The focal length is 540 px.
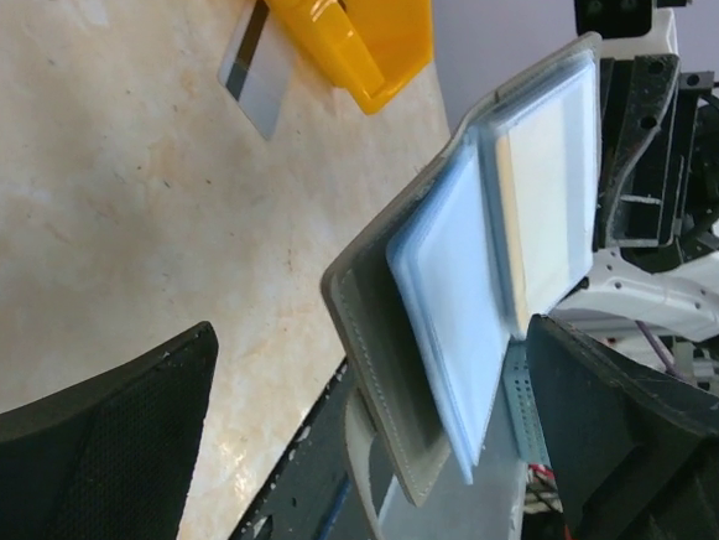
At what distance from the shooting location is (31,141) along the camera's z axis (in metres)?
0.19

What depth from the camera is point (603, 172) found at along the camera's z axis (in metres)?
0.25

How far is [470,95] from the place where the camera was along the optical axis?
2.530 feet

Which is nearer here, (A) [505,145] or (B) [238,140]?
(A) [505,145]

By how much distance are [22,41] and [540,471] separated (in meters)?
1.08

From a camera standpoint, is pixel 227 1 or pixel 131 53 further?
pixel 227 1

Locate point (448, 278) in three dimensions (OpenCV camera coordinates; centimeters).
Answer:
(2.6, 0.2, 15.2)

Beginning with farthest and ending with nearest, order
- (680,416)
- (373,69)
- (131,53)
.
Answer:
(373,69) > (131,53) > (680,416)

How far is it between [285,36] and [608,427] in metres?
0.34

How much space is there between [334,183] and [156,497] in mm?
327

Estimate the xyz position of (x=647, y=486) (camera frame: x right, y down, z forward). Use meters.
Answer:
(0.044, 0.033, 0.081)

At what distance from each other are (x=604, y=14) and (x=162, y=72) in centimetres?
24.2

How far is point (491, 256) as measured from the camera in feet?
0.62

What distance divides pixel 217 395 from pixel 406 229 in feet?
0.57

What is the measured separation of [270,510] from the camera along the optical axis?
29.9 centimetres

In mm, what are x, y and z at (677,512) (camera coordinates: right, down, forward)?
(45, 34, 73)

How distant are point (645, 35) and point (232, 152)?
0.24 metres

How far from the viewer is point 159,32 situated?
256 mm

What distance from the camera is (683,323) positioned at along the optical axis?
54.5cm

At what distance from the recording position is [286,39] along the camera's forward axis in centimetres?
36.3

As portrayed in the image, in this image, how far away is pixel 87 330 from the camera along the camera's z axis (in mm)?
208

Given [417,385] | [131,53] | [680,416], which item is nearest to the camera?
[680,416]

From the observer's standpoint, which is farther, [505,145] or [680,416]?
[505,145]
